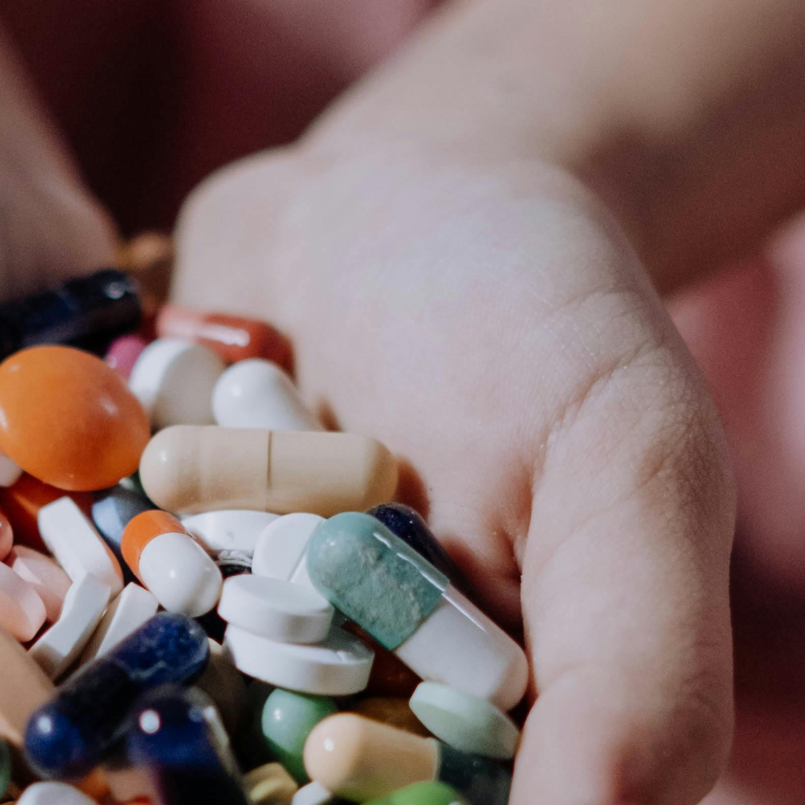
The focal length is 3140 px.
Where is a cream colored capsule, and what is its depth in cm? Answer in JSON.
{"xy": [268, 471], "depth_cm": 27.1}
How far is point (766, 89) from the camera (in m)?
0.31
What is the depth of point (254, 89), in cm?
37.5
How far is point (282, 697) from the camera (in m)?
0.26
